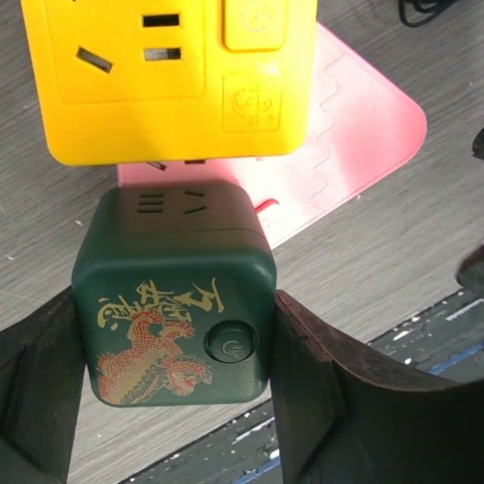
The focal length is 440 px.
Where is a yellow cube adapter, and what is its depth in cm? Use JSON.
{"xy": [171, 76], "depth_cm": 10.5}
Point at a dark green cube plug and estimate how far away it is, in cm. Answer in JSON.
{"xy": [174, 277], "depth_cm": 11.3}
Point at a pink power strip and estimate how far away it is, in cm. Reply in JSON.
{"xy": [368, 120], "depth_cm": 15.9}
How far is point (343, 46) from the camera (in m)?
0.145
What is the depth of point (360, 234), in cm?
24.1
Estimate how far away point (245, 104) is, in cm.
11.0
